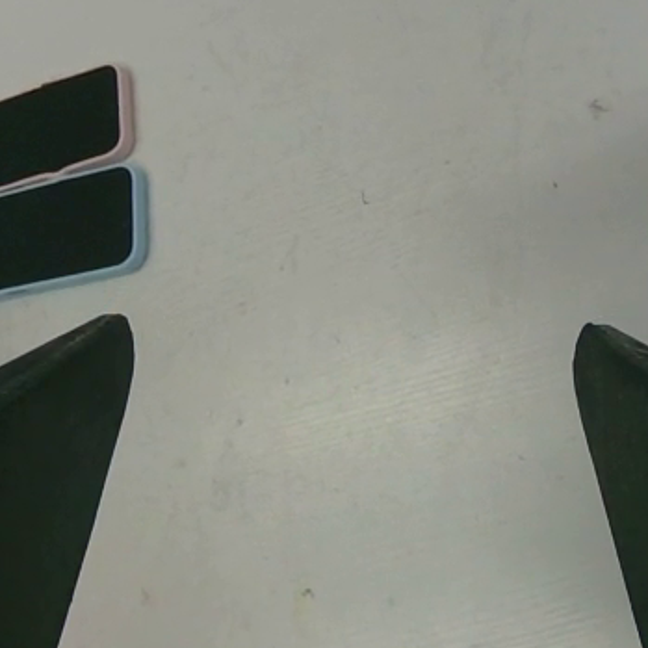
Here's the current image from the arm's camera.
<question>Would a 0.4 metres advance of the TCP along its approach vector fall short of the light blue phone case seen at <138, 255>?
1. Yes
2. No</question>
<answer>2</answer>
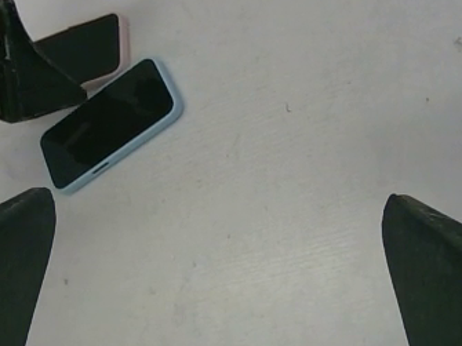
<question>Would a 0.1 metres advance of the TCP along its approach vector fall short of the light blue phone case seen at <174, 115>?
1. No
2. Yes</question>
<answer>2</answer>
